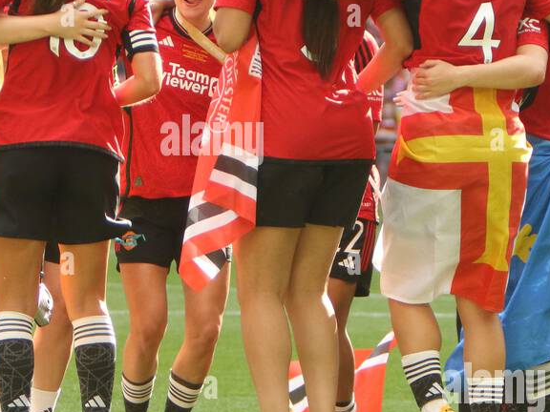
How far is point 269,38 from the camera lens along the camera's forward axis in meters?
5.59

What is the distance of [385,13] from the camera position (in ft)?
18.8

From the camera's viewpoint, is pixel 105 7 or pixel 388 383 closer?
pixel 105 7

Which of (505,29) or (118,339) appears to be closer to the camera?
(505,29)

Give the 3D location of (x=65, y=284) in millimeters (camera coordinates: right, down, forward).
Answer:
(-763, 287, 6050)

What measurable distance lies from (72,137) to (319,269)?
0.95 metres

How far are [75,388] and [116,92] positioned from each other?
3.45 metres

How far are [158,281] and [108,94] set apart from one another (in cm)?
155

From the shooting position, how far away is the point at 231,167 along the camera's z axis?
554cm

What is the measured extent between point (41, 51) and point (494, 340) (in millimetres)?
1836

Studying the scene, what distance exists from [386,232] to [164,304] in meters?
1.51

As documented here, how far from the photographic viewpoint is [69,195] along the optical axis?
18.5 feet

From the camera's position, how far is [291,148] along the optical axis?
18.1ft

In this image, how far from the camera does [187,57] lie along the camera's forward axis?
23.6ft

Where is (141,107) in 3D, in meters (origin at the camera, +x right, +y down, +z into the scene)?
(-0.58, -0.43, 7.22)

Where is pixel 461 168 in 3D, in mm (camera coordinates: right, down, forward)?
(635, -129, 5703)

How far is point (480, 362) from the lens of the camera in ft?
18.9

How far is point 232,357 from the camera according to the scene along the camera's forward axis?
1030 cm

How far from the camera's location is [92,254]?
578 centimetres

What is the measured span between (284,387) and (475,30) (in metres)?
1.38

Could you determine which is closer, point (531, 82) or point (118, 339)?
point (531, 82)
